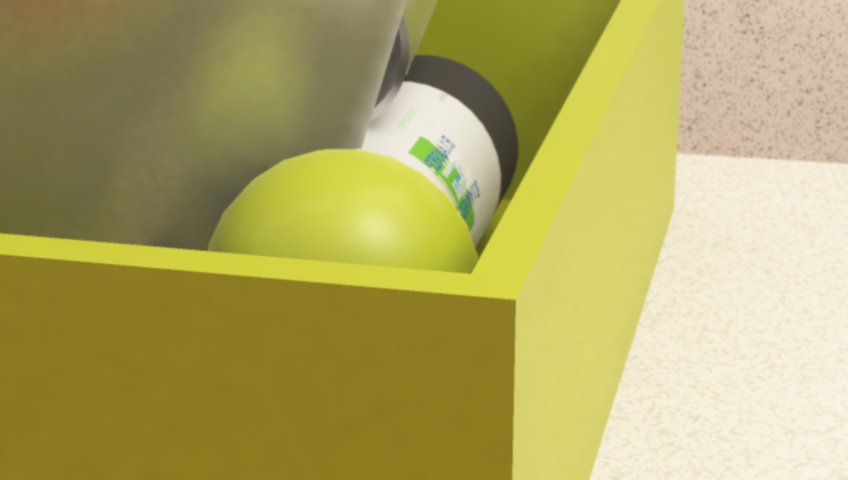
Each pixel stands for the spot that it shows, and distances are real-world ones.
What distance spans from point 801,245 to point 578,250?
0.947 ft

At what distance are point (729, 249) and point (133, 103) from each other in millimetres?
349

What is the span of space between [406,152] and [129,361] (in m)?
0.232

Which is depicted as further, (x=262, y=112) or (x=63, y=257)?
(x=262, y=112)

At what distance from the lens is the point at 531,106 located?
0.834 meters

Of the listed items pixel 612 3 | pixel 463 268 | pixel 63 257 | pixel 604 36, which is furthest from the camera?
pixel 612 3

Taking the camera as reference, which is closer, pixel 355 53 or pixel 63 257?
pixel 63 257

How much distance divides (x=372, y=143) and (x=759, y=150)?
0.499 metres

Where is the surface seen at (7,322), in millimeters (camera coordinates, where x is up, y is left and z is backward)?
(-20, 102, -475)

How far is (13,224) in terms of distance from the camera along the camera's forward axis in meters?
0.550

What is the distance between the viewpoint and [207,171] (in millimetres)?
545

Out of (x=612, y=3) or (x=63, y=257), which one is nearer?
(x=63, y=257)

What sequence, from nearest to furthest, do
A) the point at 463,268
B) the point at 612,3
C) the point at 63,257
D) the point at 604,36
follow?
1. the point at 63,257
2. the point at 463,268
3. the point at 604,36
4. the point at 612,3

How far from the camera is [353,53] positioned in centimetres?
55.4

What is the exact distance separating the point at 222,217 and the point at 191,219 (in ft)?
0.063

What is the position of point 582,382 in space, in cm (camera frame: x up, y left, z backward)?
(-4.2, -4.7, -57.8)

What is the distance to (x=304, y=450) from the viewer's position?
1.539 ft

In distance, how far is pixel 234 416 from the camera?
1.543ft

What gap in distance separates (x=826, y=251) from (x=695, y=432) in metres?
0.183

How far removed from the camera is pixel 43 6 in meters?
0.508

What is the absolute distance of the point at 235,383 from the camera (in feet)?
1.532

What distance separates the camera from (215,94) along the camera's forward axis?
1.735 ft

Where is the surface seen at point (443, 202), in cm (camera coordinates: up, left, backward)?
(1.0, -0.5, -53.4)
